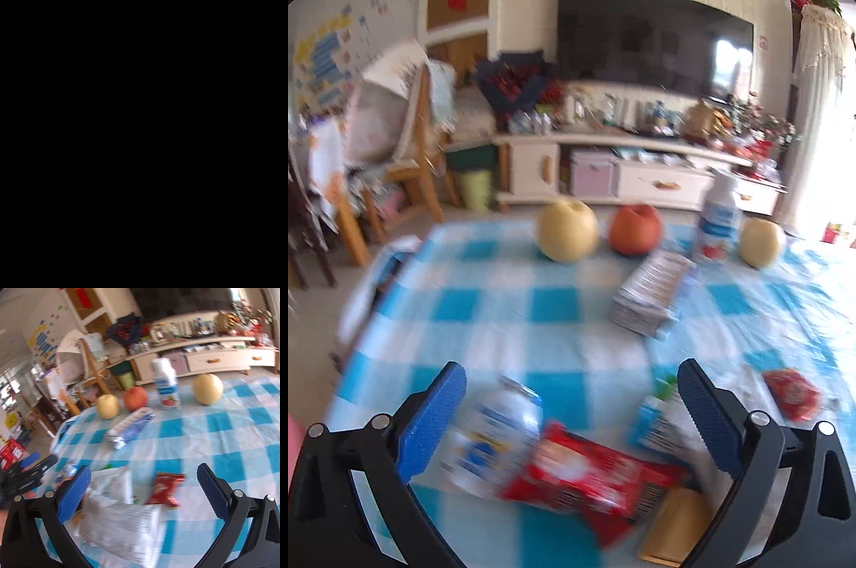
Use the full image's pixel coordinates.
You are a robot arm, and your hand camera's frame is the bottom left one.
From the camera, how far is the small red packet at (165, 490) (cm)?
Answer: Somewhere near 17.7 cm.
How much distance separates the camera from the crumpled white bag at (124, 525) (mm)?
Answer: It's roughly 139 mm from the lens.
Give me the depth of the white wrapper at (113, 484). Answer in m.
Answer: I'd estimate 0.211 m.
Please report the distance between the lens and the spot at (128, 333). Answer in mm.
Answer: The spot at (128, 333) sits about 1160 mm away.
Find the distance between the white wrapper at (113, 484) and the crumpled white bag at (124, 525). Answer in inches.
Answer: Estimated: 3.3 in.
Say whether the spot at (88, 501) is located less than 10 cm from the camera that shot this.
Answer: no
